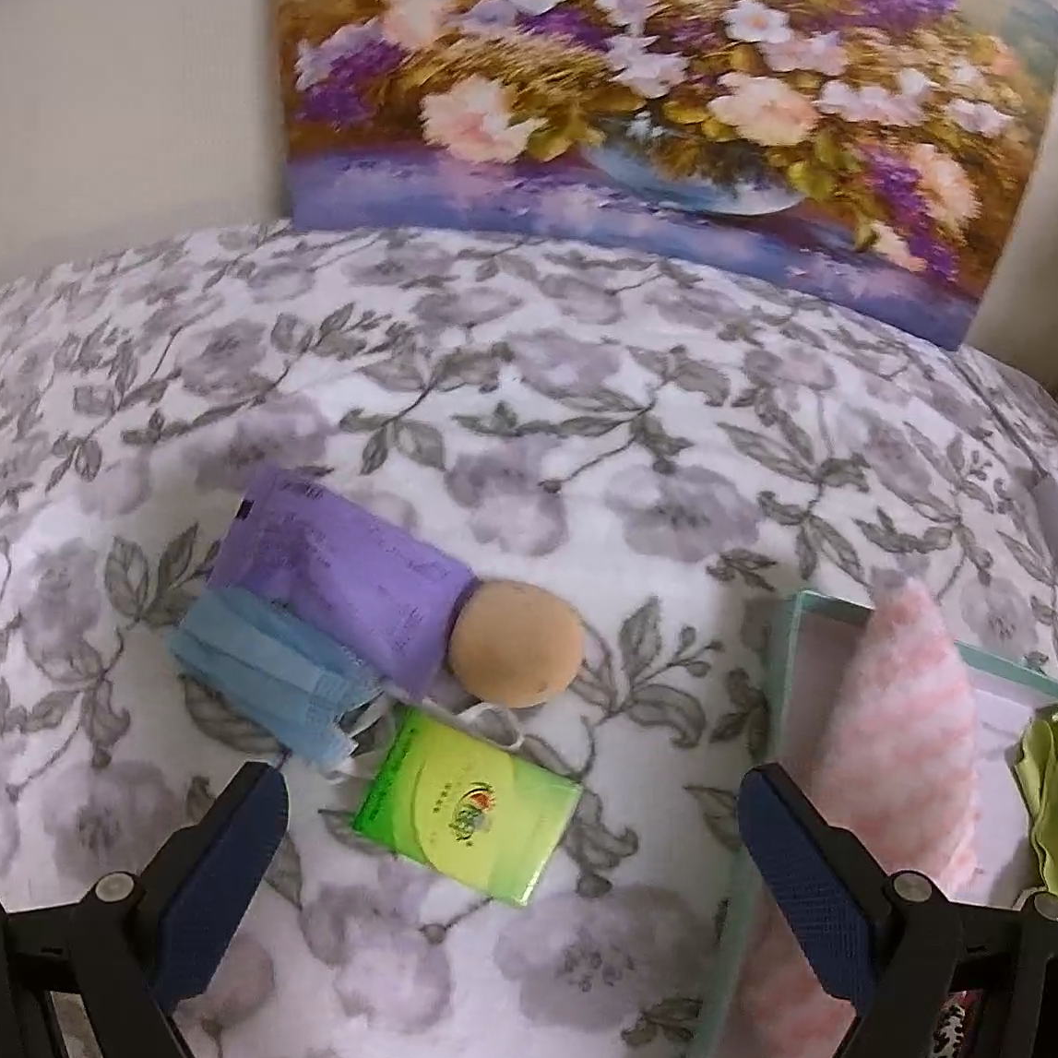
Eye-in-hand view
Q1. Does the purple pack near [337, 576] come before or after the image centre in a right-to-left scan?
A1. After.

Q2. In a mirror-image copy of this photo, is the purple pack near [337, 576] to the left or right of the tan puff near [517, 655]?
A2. Right.

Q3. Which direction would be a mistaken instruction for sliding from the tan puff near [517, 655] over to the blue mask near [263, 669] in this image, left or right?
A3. Right.

